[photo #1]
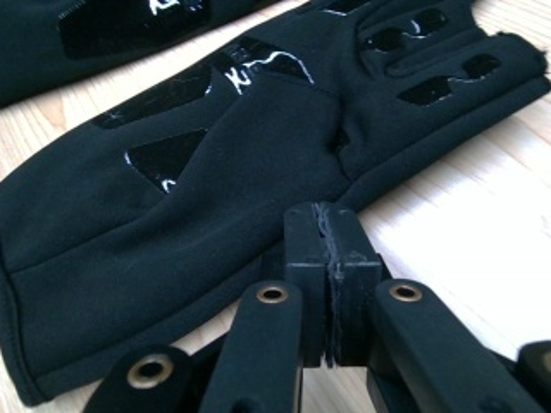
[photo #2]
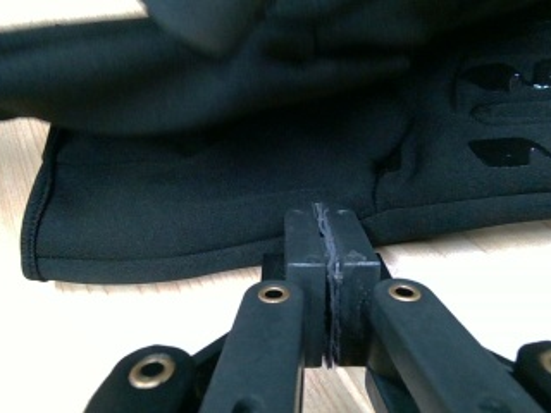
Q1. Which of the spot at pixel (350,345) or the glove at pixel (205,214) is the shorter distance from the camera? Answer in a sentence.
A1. Of the spot at pixel (350,345) and the glove at pixel (205,214), the camera is closer to the spot at pixel (350,345).

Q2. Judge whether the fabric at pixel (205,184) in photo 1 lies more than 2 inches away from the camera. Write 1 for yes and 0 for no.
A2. 1

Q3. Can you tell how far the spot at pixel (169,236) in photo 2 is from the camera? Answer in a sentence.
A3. From where the picture was taken, the spot at pixel (169,236) in photo 2 is about 4.3 inches away.

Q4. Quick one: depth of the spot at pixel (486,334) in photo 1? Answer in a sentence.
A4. Measured from the camera, the spot at pixel (486,334) in photo 1 is 3.9 inches away.

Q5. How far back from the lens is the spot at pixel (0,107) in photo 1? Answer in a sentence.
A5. The camera's distance to the spot at pixel (0,107) in photo 1 comes out to 7.0 inches.

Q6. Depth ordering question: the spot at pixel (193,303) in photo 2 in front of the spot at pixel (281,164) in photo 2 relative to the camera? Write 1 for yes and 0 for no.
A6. 1

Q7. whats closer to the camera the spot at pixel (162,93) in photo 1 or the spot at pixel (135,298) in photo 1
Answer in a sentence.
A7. Between the spot at pixel (135,298) in photo 1 and the spot at pixel (162,93) in photo 1, the nearer to the camera turns out to be the spot at pixel (135,298) in photo 1.

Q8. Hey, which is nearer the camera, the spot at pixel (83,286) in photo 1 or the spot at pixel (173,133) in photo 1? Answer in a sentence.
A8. Of the spot at pixel (83,286) in photo 1 and the spot at pixel (173,133) in photo 1, the one in front from the camera's view is the spot at pixel (83,286) in photo 1.

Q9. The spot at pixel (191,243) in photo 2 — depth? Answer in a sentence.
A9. Along the camera's viewing axis, the spot at pixel (191,243) in photo 2 is 4.2 inches out.

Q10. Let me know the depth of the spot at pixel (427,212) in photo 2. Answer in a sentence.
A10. The spot at pixel (427,212) in photo 2 is at a depth of 4.2 inches.

